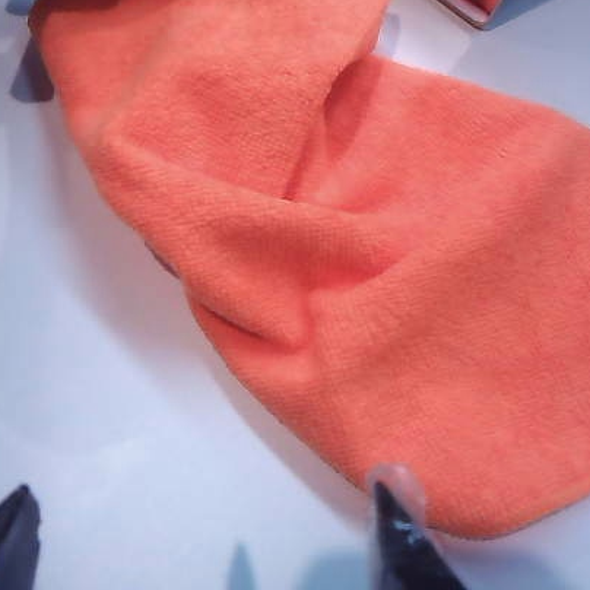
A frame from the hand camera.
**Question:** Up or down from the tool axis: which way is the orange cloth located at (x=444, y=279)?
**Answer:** Move the gripper down.

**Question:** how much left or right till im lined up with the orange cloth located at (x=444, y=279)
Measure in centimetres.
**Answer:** Something like 6.2 cm to the right.

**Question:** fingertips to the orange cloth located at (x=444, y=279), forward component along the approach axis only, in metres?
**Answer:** That'd be 0.110 m.

